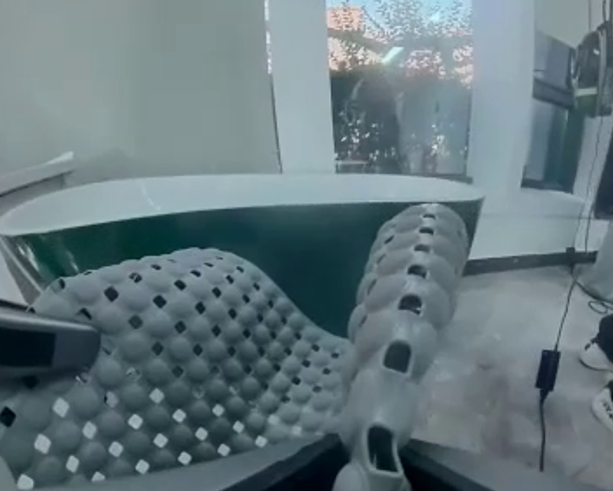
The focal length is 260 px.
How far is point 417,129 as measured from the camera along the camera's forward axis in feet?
4.252

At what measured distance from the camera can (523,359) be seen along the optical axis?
0.630 metres

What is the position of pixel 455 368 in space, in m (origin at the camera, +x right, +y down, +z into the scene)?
(0.457, 0.374, 0.666)

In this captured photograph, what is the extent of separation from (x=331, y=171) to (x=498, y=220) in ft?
2.819

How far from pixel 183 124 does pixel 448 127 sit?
1288 millimetres

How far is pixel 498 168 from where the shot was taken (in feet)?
3.635

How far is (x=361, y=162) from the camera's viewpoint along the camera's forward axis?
52.81 inches

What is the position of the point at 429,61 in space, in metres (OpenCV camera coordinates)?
(0.561, -0.969, 1.162)

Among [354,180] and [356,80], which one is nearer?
[354,180]

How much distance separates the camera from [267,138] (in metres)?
1.175

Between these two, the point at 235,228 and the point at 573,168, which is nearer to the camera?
the point at 235,228

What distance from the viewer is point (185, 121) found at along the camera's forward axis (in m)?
1.125

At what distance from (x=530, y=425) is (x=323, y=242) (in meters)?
0.711

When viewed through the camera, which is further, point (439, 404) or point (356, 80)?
point (356, 80)

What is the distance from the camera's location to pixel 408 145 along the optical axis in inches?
52.21

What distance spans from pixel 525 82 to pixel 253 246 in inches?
54.47

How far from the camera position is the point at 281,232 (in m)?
0.433

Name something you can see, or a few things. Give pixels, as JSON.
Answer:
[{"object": "black cable", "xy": [551, 369]}, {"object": "mat", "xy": [197, 338]}]
